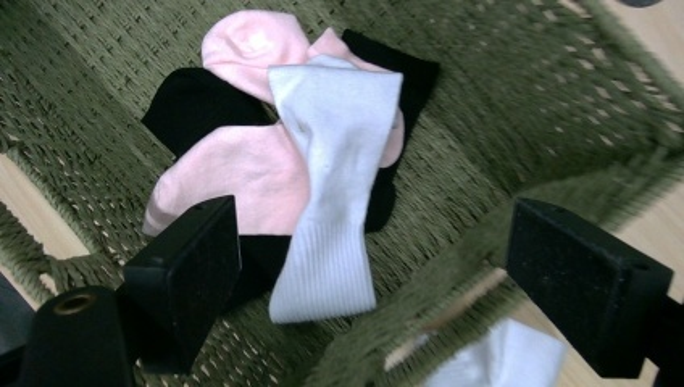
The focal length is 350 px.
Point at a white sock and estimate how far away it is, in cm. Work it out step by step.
Pixel: (336, 99)
Edge pixels: (335, 58), (335, 315)
Size in pixels = 315 − 58 = 257 px
True size ≈ 16.3 cm
Depth = focal length × true size / size in pixels = 350 × 16.3 / 257 = 22.2 cm
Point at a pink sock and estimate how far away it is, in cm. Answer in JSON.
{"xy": [242, 163], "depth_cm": 23.3}
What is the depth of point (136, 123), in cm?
27.0
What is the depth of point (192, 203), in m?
0.236
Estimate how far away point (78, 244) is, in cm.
28.4
